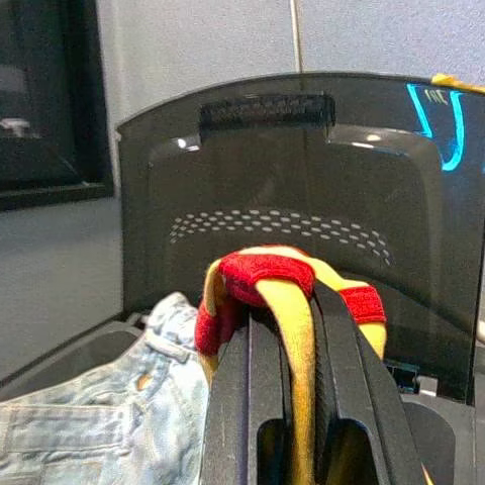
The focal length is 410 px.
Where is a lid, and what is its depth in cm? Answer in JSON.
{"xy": [362, 171], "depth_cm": 38.7}
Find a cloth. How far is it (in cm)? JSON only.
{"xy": [124, 423], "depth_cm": 40.2}
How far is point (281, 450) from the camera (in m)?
0.07
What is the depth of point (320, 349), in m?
0.08
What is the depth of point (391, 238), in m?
0.39
